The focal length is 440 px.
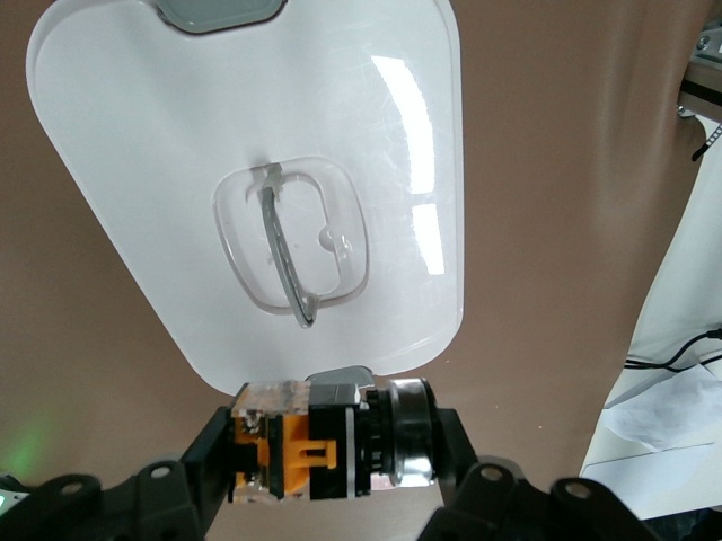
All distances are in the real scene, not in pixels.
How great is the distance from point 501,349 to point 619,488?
0.681 metres

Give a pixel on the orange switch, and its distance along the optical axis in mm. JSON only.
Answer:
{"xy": [310, 442], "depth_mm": 134}

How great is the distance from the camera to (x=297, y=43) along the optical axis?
0.737 feet

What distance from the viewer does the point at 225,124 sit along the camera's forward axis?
0.247m

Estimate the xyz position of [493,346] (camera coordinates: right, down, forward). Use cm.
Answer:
(18.8, 10.4, 63.6)

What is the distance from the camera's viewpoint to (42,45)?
21.3 centimetres

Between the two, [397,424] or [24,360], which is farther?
[24,360]

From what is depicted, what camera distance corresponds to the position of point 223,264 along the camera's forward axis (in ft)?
1.008

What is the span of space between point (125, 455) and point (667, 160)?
0.841 meters

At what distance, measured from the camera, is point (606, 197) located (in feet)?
1.642

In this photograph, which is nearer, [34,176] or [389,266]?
[389,266]

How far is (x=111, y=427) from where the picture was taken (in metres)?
0.630

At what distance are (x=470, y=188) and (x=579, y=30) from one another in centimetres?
16.9

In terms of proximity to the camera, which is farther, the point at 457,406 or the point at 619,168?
the point at 457,406

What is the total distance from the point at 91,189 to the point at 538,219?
0.442 metres

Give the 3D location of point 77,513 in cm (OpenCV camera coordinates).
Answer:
(-6.4, 5.3, 9.7)

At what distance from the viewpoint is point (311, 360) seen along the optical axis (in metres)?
0.378

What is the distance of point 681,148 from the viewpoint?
470 millimetres
